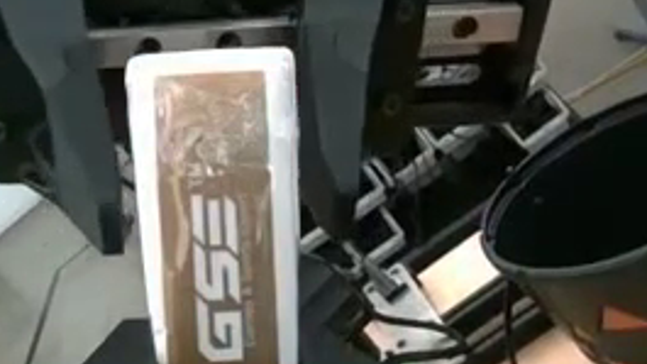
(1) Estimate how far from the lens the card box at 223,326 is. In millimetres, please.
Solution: 92
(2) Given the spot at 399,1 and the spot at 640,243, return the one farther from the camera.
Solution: spot at 640,243
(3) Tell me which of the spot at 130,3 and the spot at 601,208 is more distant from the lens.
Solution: spot at 601,208
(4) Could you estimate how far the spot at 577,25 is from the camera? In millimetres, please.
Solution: 3126
